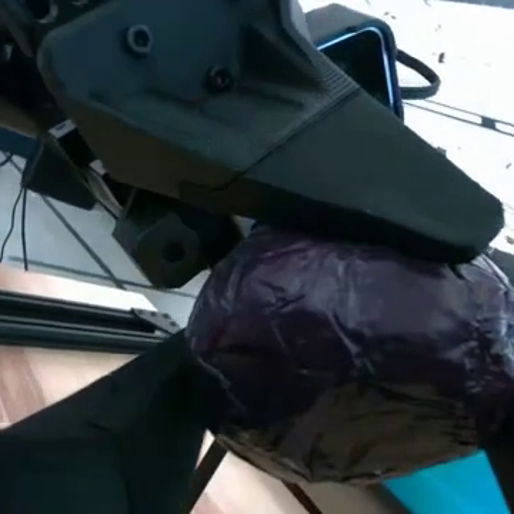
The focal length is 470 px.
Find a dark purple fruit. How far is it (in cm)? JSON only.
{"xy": [359, 350], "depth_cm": 6.9}
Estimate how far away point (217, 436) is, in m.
0.081
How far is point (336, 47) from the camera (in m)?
0.157
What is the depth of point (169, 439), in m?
0.076
